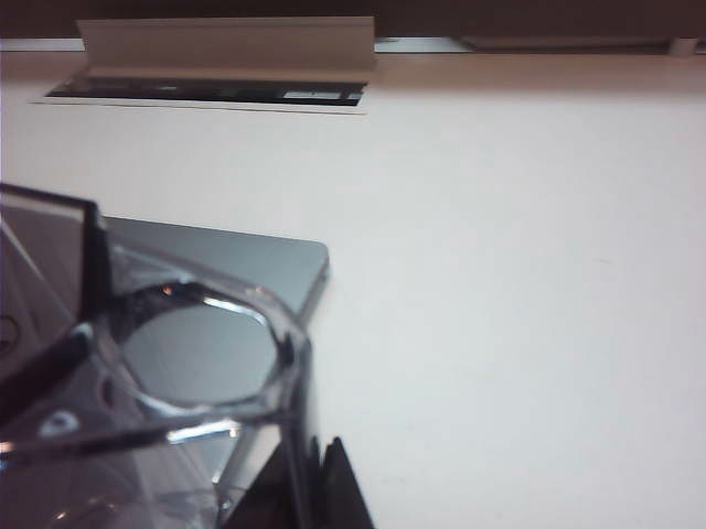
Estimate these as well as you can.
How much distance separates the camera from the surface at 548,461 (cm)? 22.3 cm
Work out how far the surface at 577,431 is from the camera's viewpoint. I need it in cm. 23.3 cm
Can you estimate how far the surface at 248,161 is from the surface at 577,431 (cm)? 33.2 cm
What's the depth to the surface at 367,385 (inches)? 10.2 in
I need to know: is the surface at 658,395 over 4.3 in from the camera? yes
